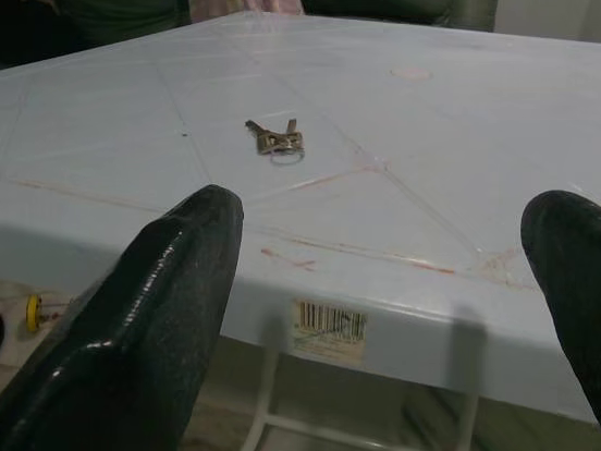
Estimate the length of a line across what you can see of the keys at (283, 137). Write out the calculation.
Physical span ~ 3.2 cm
Edge pixels: (255, 137), (302, 137)
Span in pixels = 302 - 255 = 47 px
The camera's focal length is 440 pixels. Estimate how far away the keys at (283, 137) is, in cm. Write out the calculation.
Depth = focal length * physical span / span in pixels = 440 * 3.2 / 47 = 30.0 cm
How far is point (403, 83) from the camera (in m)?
0.474
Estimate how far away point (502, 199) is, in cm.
25.6
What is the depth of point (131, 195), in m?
0.236
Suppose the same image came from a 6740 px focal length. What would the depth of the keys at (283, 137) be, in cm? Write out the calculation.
Depth = focal length * physical span / span in pixels = 6740 * 3.2 / 47 = 458.9 cm
